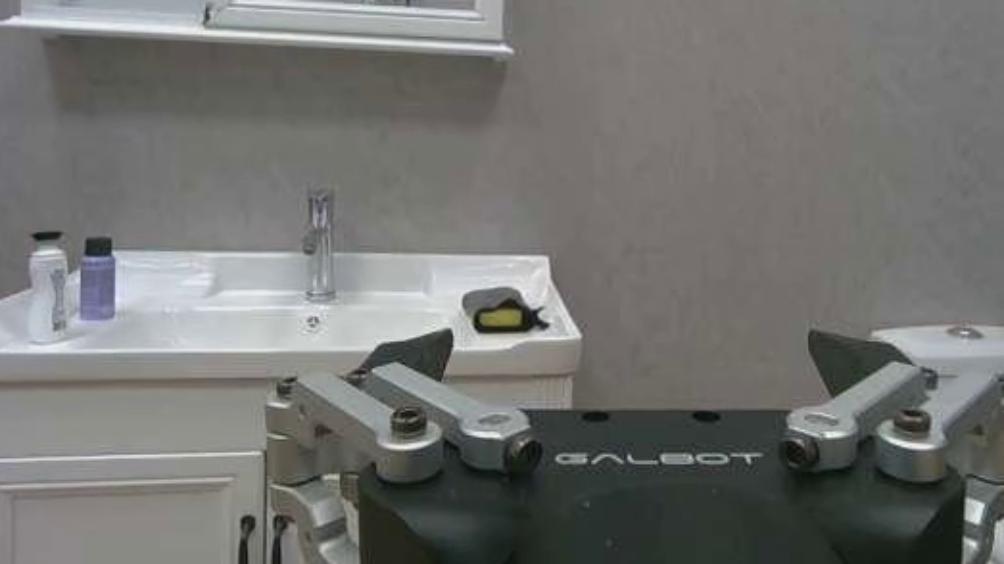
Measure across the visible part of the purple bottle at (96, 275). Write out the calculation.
True span ≈ 12.4 cm
Edge pixels: (96, 236), (96, 319)
Span in pixels = 319 − 236 = 83 px
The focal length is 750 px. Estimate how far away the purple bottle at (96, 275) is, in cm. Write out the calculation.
Distance = focal length × true span ÷ span in pixels = 750 × 12.4 ÷ 83 = 112.0 cm
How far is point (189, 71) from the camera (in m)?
1.32
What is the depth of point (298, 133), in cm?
135.6
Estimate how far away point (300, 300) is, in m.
1.30
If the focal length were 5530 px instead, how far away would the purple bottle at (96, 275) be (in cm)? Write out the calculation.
Distance = focal length × true span ÷ span in pixels = 5530 × 12.4 ÷ 83 = 826.2 cm
